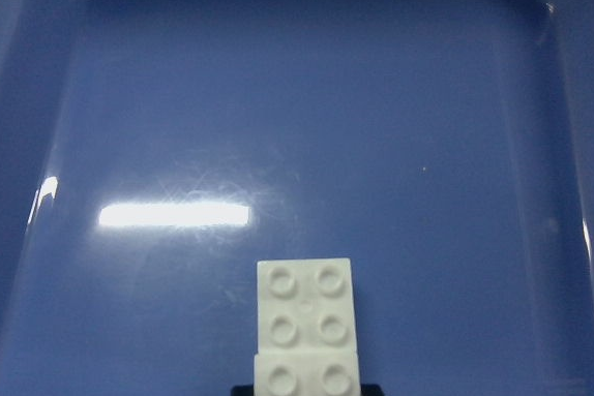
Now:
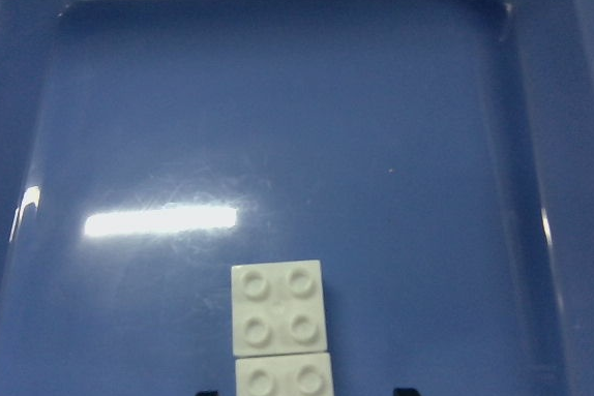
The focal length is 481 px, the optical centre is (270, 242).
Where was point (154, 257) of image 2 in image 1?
[176, 246]
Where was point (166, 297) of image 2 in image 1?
[186, 287]
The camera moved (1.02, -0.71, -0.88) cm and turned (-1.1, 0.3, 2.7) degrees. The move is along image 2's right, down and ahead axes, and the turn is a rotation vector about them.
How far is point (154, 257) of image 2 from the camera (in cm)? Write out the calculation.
Same point in image 1: (176, 246)
Lens distortion: small
With the camera's turn undone = (176, 246) rotated by (1.1, -0.3, -2.7) degrees = (173, 241)
Shift in x = 173 - 154 = 19 px
Pixels from centre = 173 - 270 = -97 px
Depth = (focal length * move right - pixels from centre * move ahead) / shift = (481 * 1.02 - (-97) * (-0.88)) / 19 = (490.62 - 85.36) / 19 = 405.26 / 19 = 21.3 cm
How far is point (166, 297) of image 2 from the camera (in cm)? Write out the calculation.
Same point in image 1: (186, 287)
Lens distortion: small
With the camera's turn undone = (186, 287) rotated by (1.1, -0.3, -2.7) degrees = (186, 282)
Shift in x = 186 - 166 = 20 px
Pixels from centre = 186 - 270 = -84 px
Depth = (focal length * move right - pixels from centre * move ahead) / shift = (481 * 1.02 - (-84) * (-0.88)) / 20 = (490.62 - 73.92) / 20 = 416.7 / 20 = 20.8 cm
